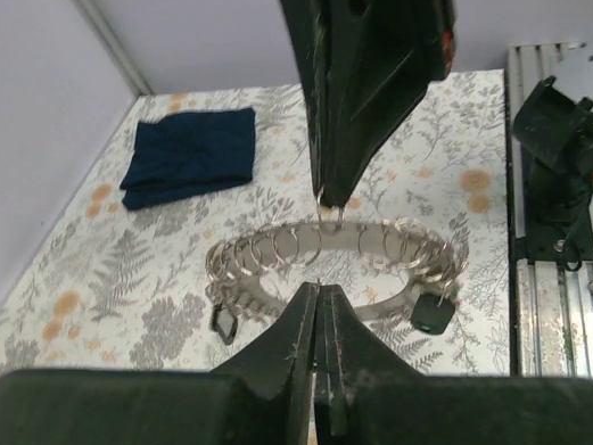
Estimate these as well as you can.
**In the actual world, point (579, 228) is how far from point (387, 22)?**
The distance separating point (579, 228) and point (387, 22) is roughly 16.3 in.

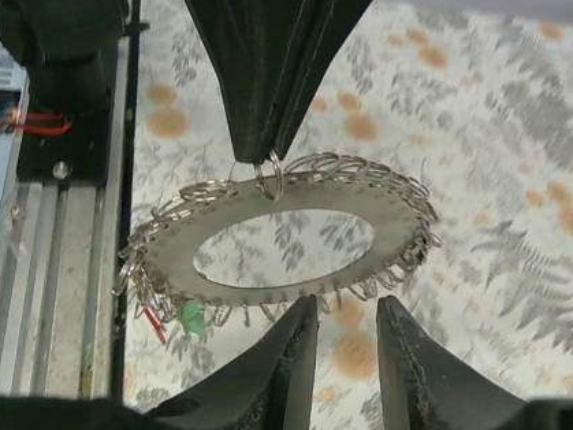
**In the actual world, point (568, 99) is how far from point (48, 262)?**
The distance separating point (568, 99) and point (48, 262) is roughly 25.5 in.

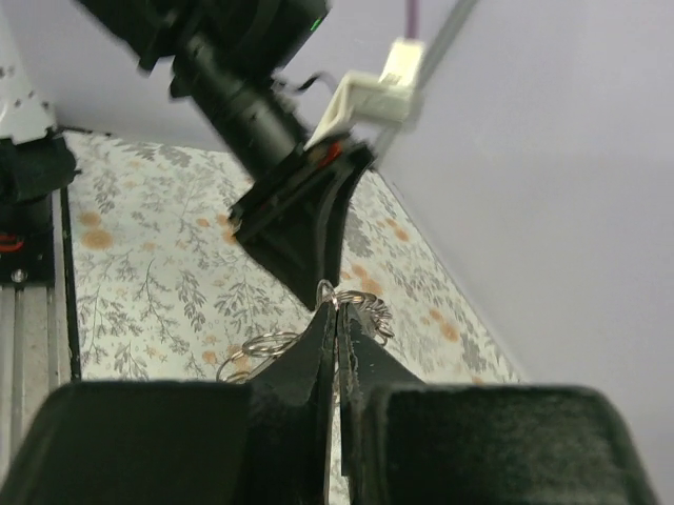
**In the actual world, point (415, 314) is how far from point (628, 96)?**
The distance separating point (415, 314) and point (628, 96) is roughly 19.6 in.

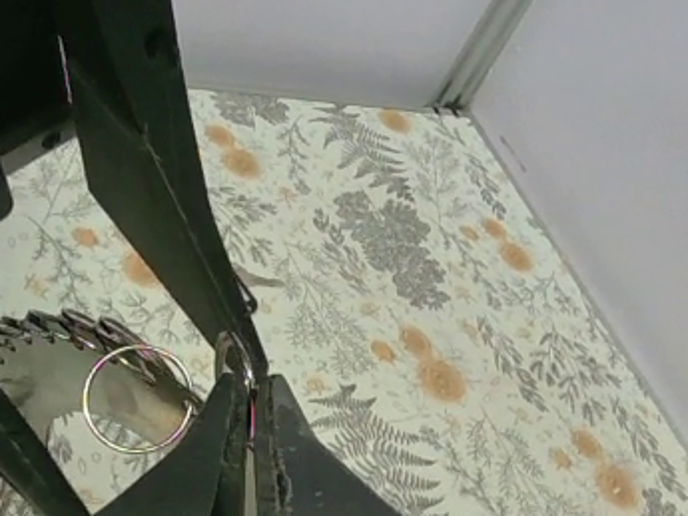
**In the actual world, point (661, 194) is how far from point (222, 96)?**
The distance separating point (661, 194) and point (222, 96) is roughly 17.7 in.

